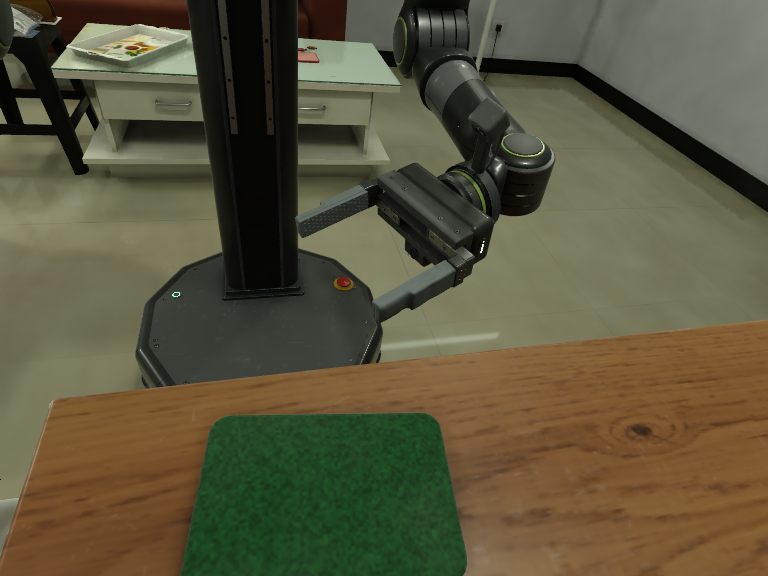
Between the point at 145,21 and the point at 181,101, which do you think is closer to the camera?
the point at 181,101

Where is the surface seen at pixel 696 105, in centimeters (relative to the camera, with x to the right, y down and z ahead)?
(178.3, -104.1, 260.0)

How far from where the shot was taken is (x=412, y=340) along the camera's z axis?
1.342 m

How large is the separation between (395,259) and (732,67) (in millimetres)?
2219

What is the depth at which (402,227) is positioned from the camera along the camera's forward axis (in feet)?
1.435

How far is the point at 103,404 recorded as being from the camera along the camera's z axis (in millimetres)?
216

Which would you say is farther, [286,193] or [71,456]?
[286,193]

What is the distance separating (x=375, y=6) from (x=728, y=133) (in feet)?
7.199

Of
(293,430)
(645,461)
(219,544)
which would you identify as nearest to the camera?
(219,544)

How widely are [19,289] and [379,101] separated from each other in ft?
6.732

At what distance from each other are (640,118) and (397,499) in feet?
11.363

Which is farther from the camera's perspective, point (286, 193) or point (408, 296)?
point (286, 193)

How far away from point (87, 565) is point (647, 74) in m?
3.584

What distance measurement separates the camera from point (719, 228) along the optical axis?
2.080 m

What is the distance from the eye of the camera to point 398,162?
2158 millimetres

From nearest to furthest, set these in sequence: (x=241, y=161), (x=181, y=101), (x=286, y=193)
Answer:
(x=241, y=161), (x=286, y=193), (x=181, y=101)

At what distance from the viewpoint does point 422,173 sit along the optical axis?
0.431 meters

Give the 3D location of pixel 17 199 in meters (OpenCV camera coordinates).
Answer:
(-1.282, -0.310, 1.593)

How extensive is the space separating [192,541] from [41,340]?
1.321 meters

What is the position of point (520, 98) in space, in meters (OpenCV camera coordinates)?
(0.916, -1.271, 3.056)

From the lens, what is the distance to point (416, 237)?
16.86 inches

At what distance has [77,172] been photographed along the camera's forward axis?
1.744 meters

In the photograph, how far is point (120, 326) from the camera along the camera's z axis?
4.087ft
